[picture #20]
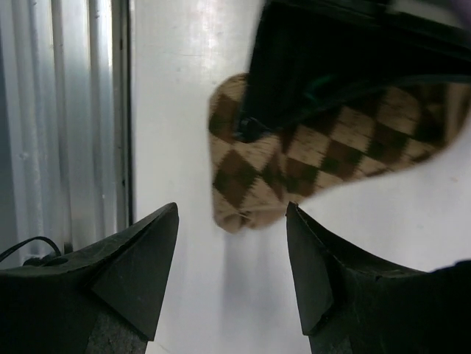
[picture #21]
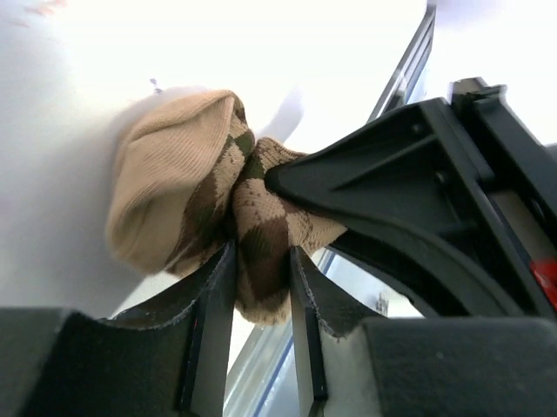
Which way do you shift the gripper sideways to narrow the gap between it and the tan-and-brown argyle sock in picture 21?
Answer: left
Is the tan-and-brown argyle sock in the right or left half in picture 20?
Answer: right
